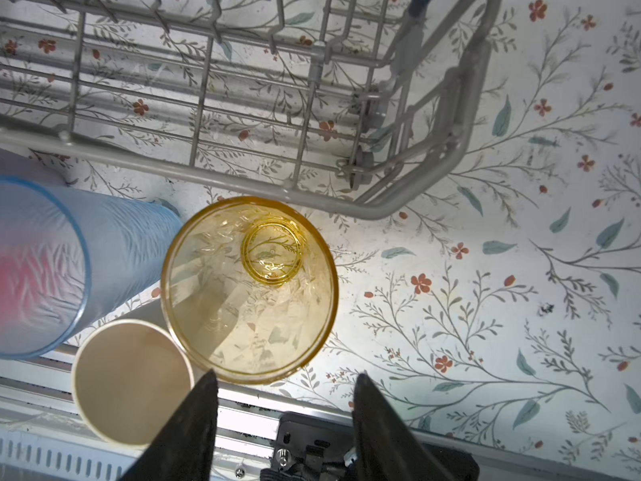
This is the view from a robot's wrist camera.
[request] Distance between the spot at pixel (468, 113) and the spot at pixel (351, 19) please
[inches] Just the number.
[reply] 8
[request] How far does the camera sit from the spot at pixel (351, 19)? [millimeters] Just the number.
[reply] 248
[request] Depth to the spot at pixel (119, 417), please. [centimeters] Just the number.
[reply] 16
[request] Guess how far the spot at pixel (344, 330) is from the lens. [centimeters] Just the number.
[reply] 27
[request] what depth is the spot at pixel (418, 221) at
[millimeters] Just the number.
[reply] 270
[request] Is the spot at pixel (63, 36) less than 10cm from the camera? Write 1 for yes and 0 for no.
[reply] 0
